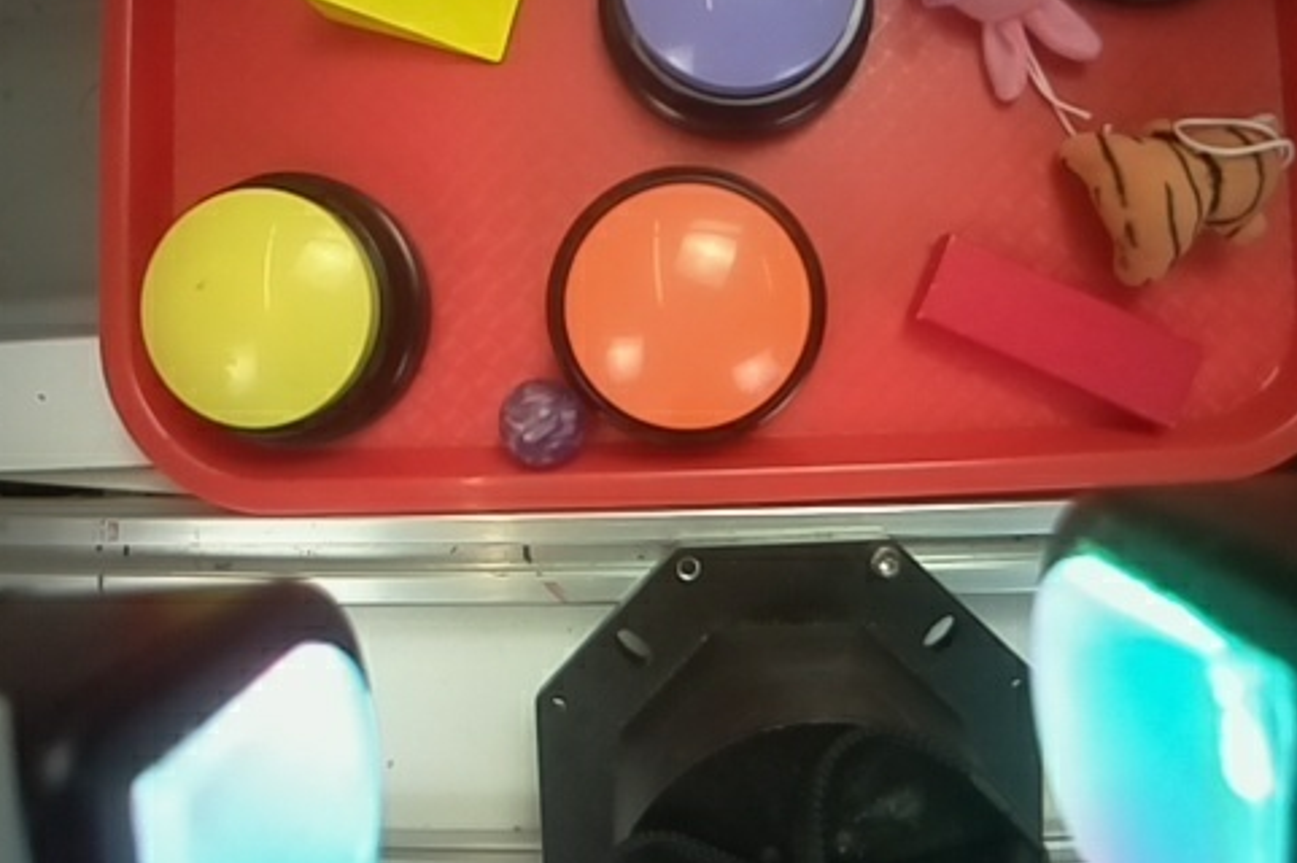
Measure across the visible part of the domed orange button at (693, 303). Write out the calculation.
Real span ≈ 8.2 cm
Edges: (548, 303), (823, 303)
Span in pixels = 823 - 548 = 275 px
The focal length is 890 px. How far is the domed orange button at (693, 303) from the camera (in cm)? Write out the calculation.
Depth = focal length × real span / span in pixels = 890 × 8.2 / 275 = 26.5 cm
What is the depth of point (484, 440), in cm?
28.9
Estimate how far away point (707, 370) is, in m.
0.26
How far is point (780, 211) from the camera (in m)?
0.27
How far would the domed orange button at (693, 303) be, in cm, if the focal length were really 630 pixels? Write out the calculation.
Depth = focal length × real span / span in pixels = 630 × 8.2 / 275 = 18.8 cm
